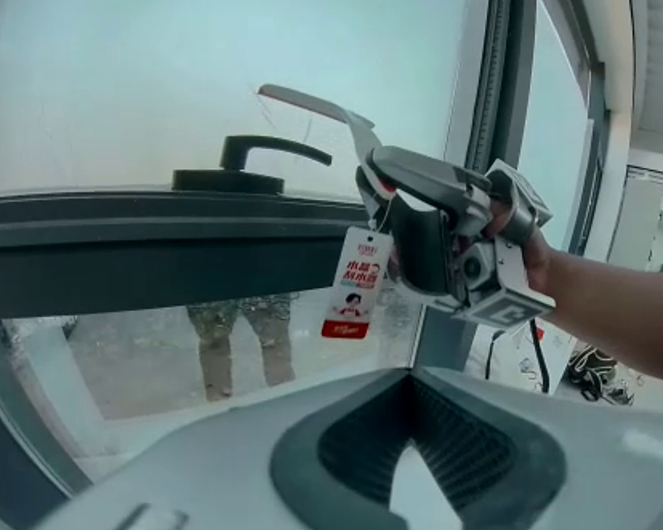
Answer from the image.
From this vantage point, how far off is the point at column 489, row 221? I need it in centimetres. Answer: Somewhere near 16.7 centimetres.
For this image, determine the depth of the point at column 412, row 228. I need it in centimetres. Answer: It's about 20.4 centimetres away.
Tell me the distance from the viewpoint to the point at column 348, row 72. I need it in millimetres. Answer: It's 287 millimetres away.
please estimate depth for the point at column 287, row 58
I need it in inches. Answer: About 9.9 inches.
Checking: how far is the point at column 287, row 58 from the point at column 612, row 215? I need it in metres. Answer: The distance is about 3.216 metres.
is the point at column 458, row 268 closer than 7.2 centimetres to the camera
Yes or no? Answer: No
